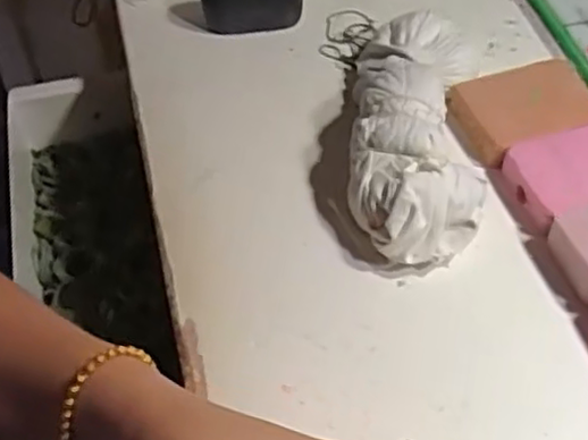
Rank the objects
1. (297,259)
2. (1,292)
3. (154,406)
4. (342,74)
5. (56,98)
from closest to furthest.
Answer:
(154,406), (1,292), (297,259), (342,74), (56,98)

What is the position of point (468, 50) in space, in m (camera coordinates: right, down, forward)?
(0.099, -0.096, 0.437)

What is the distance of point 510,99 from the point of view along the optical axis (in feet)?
1.383

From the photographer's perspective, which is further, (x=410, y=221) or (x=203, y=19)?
(x=203, y=19)

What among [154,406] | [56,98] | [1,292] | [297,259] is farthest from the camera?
[56,98]

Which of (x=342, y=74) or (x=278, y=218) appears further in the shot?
(x=342, y=74)

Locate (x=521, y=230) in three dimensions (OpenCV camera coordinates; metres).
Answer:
(0.116, 0.005, 0.387)

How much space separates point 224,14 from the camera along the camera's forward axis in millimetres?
483

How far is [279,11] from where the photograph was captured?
1.580ft

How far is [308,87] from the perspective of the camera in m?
0.461

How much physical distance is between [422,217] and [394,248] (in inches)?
0.80

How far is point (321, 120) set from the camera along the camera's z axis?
0.444m

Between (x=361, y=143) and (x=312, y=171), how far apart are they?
4.4cm

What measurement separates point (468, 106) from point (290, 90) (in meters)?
0.106

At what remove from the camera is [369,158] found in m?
0.374

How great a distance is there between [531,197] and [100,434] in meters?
0.233

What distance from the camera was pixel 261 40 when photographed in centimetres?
48.9

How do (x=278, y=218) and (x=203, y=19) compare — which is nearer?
(x=278, y=218)

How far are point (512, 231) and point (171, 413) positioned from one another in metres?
0.207

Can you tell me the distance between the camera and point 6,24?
0.797 meters

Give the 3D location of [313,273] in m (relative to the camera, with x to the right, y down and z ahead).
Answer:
(0.010, 0.026, 0.377)

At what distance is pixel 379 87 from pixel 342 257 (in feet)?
0.294

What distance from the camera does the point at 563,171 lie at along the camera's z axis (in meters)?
0.384
